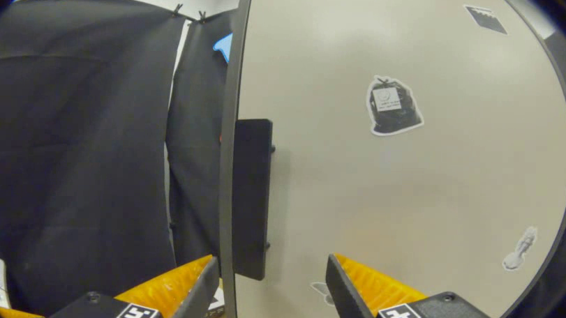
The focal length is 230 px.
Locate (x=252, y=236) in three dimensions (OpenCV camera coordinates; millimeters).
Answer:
(-25, 76, 180)

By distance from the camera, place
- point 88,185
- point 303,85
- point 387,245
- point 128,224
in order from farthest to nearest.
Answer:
1. point 128,224
2. point 88,185
3. point 303,85
4. point 387,245

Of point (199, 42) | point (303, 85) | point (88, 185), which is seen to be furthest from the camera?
point (199, 42)

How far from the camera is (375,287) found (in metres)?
0.086

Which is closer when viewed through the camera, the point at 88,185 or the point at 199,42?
the point at 88,185

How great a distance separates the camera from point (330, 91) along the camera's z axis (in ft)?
0.581

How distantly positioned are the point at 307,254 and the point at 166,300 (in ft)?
0.447

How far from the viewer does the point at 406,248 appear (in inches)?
5.64

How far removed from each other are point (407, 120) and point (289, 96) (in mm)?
104

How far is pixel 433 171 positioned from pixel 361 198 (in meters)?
0.061

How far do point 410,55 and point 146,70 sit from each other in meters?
1.008

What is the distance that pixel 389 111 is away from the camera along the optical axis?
155mm

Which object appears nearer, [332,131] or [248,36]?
[332,131]

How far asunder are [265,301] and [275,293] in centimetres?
2.3

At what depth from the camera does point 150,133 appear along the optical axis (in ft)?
2.737

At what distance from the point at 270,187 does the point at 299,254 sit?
0.075m

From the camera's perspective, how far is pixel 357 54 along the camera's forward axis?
0.544ft

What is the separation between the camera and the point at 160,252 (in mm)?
881

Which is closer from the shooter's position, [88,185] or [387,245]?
[387,245]

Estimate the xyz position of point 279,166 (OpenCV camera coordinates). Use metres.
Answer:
(-0.003, 0.007, 0.196)

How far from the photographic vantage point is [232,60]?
0.746 ft

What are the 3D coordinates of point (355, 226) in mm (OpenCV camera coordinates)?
(59, 61, 165)

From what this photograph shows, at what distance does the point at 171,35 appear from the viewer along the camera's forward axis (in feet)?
2.736
